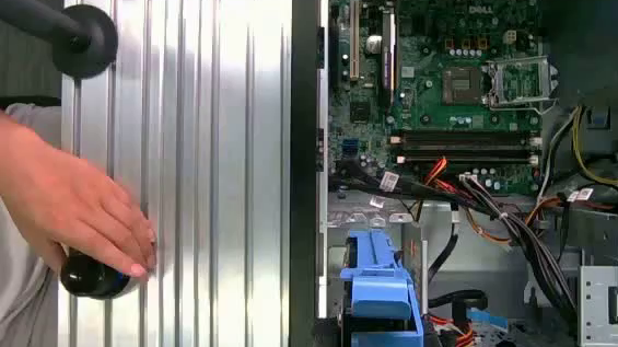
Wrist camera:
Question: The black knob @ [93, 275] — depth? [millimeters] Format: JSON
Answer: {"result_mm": 432}

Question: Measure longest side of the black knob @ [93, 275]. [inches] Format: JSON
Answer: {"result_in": 2.4}

